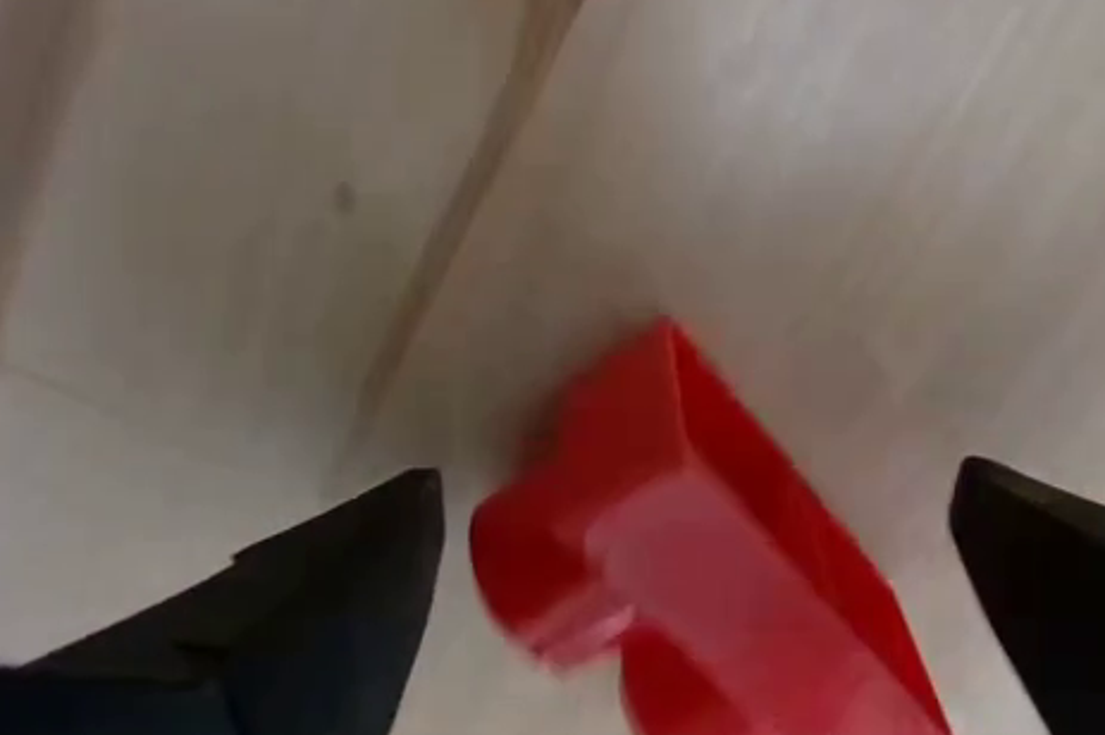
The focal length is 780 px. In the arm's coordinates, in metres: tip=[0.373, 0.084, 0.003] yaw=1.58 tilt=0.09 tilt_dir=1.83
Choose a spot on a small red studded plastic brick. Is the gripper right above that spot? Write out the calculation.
Small red studded plastic brick: at (690, 576)
Going straight down, the gripper lands at: (697, 495)
Offset right in the image ≈ -0.006 m
Offset up in the image ≈ 0.005 m, ignoring height (the point only appears below the landing spot because of the viewpoint)
Image right, in the arm's axes = (cos(yaw), sin(yaw)) = (cos(1.58), sin(1.58)) = (-0.009, 1.000)
Image up, in the arm's axes = (-sin(yaw), cos(yaw)) = (-1.000, -0.009)
Move = offset right × image right + offset up × image up = -0.006 × (-0.009, 1.000) + 0.005 × (-1.000, -0.009) = (-0.005, -0.006) m
Goal = tip + move = (0.373, 0.084) + (-0.005, -0.006) = (0.368, 0.078) m
Distance to move = √((-0.005)² + (-0.006)²) = 0.008 m
Lined up (within 0.02 m)? 0.008 < 0.02, so yes
